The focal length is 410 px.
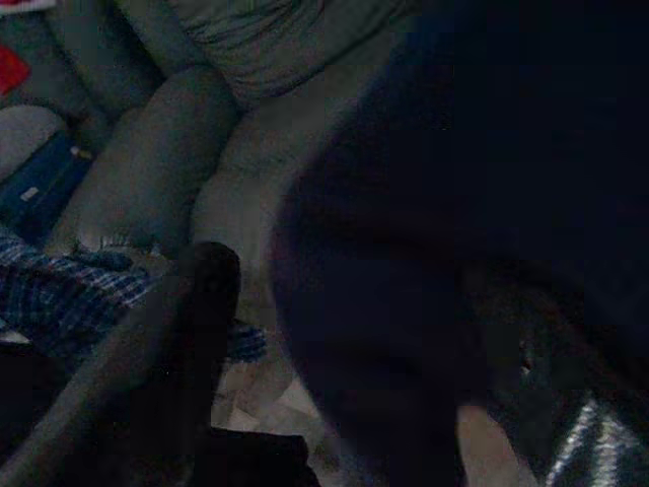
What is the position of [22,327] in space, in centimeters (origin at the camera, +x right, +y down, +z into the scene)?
(-36.5, 10.0, 48.8)

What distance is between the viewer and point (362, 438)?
10.5cm

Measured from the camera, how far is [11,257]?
1.441 ft

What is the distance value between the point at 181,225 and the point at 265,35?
0.459 metres

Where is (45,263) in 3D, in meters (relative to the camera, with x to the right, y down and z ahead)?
(-0.311, 0.022, 0.449)

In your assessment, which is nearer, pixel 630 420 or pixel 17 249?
pixel 630 420

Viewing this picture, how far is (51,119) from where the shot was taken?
1073 millimetres

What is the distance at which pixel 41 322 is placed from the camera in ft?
1.608

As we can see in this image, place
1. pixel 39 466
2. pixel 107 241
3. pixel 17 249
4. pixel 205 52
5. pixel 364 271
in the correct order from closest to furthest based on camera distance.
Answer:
1. pixel 39 466
2. pixel 364 271
3. pixel 17 249
4. pixel 107 241
5. pixel 205 52

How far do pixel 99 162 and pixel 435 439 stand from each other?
95.2 cm

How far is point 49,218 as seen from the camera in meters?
0.958

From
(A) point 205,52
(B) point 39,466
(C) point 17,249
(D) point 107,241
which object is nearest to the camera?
(B) point 39,466

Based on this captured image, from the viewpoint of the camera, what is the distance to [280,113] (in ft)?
2.888

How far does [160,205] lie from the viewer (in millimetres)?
793

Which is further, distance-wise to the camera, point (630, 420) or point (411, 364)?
point (411, 364)

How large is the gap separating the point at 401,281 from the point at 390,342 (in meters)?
0.016

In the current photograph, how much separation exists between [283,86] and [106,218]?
471 mm

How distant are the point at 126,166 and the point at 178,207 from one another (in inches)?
5.44

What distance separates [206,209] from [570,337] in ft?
2.600

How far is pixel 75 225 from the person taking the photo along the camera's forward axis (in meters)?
0.818

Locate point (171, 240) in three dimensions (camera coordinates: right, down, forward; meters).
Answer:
(-0.299, -0.005, 0.786)

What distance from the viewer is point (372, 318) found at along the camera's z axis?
10.3 centimetres
